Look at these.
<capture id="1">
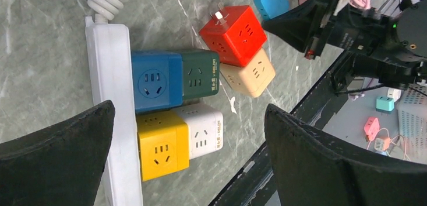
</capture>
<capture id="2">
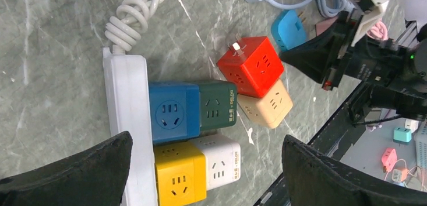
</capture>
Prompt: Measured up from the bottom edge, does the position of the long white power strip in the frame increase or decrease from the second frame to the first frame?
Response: increase

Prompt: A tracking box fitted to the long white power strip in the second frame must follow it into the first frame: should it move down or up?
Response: up

